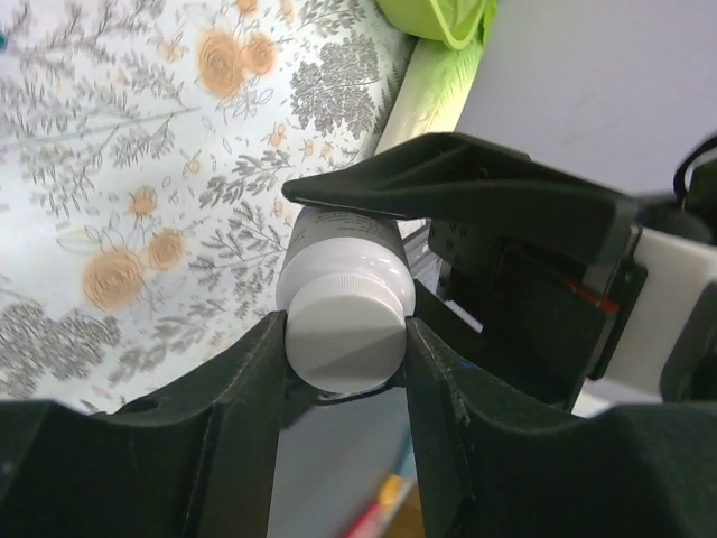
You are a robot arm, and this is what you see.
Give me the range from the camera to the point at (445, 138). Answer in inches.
7.7 in

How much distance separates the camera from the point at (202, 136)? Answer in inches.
12.6 in

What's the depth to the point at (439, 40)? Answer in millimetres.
460 mm

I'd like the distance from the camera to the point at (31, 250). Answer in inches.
9.6 in

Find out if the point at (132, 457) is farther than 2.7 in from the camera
Nope

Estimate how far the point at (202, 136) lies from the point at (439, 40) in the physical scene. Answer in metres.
0.286 m

